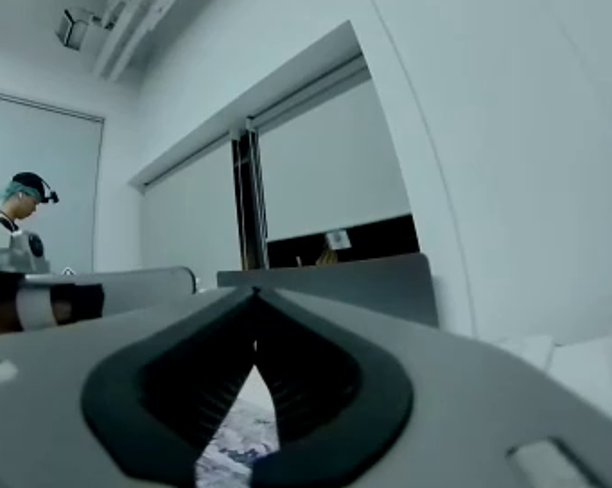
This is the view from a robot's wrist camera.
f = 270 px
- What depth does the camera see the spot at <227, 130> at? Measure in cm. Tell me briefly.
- The spot at <227, 130> sits about 134 centimetres away.
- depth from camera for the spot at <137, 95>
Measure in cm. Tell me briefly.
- Close to 196 centimetres.
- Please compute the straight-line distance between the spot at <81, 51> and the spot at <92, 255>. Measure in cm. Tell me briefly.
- Estimated: 187 centimetres.
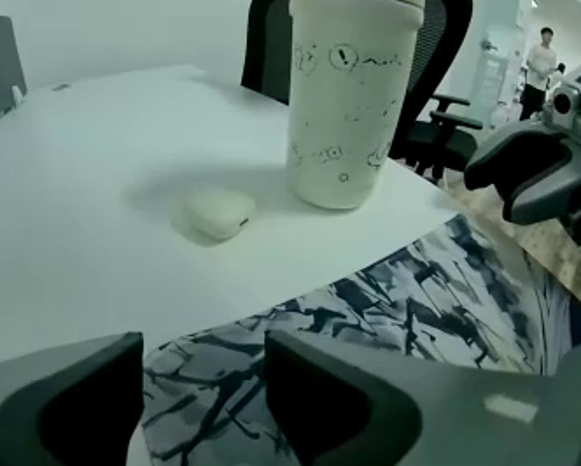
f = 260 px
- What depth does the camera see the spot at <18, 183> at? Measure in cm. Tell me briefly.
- The spot at <18, 183> sits about 17 centimetres away.
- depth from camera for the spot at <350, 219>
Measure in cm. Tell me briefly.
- Close to 22 centimetres.
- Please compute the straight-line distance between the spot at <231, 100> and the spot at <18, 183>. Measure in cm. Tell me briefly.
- Estimated: 38 centimetres.
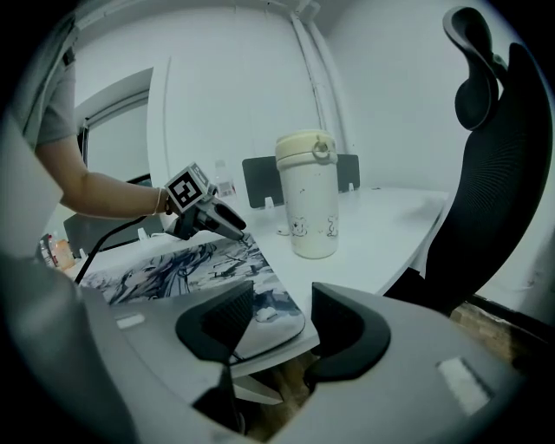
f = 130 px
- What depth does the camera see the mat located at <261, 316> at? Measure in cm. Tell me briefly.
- The mat located at <261, 316> sits about 11 centimetres away.
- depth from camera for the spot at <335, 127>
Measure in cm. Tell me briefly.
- Close to 77 centimetres.
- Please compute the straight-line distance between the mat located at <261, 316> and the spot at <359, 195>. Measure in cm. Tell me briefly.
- Estimated: 71 centimetres.
